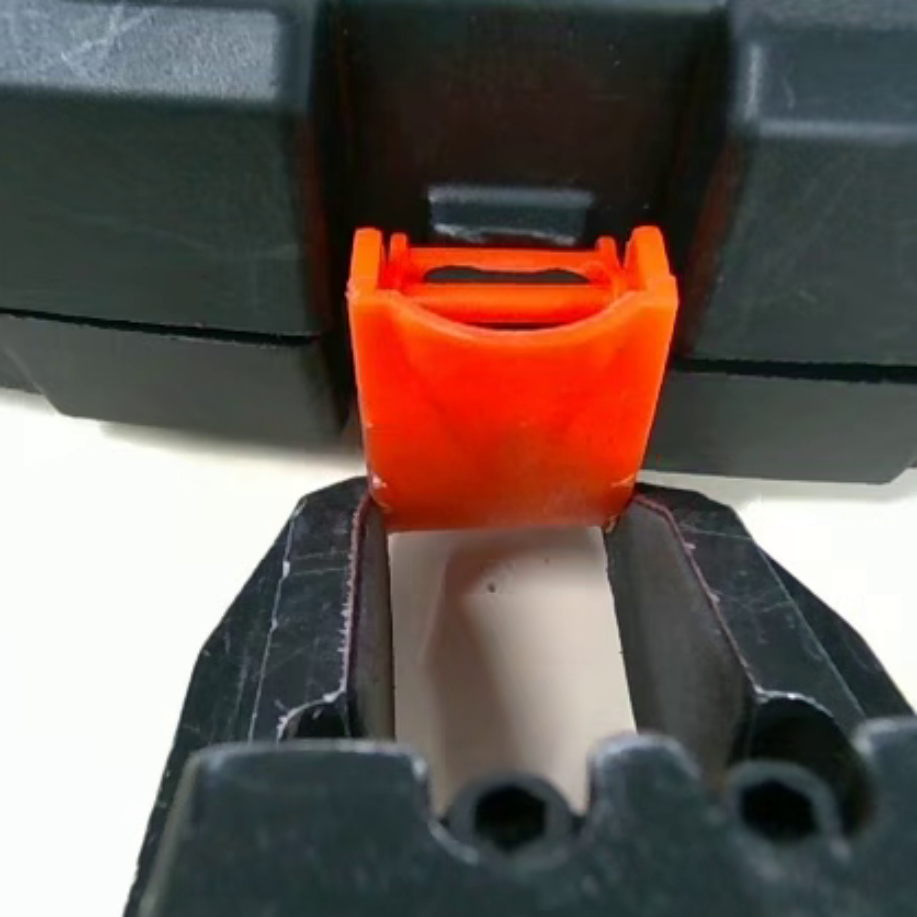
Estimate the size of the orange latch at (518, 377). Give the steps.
True size ≈ 2.9 cm
Opposite edges: (357, 379), (664, 377)
Size in pixels = √((664 − 357)² + (379 − 377)²) = 307 px
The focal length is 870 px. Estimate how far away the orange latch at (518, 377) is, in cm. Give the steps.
Depth = focal length × true size / size in pixels = 870 × 2.9 / 307 = 8.2 cm
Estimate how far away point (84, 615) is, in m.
0.112
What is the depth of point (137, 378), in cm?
10.5
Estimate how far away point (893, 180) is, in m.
0.069
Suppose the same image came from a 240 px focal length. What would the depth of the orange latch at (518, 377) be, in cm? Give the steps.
Depth = focal length × true size / size in pixels = 240 × 2.9 / 307 = 2.3 cm
